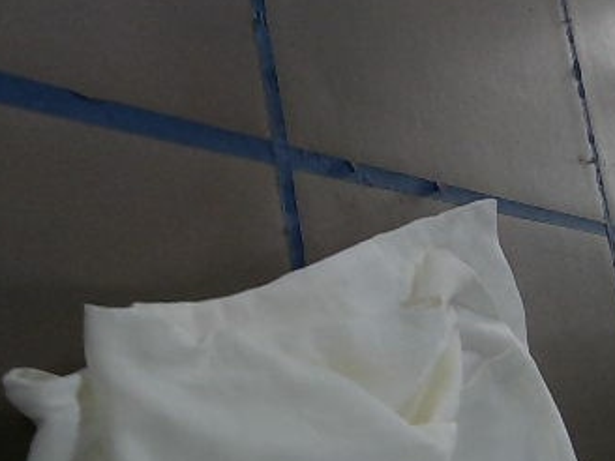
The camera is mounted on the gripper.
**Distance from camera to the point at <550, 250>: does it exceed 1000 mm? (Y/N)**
N

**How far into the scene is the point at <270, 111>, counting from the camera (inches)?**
14.3

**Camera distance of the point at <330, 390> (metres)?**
0.310

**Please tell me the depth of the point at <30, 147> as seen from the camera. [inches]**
10.5

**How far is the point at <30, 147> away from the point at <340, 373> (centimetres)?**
13.8

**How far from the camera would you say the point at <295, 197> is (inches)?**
14.3

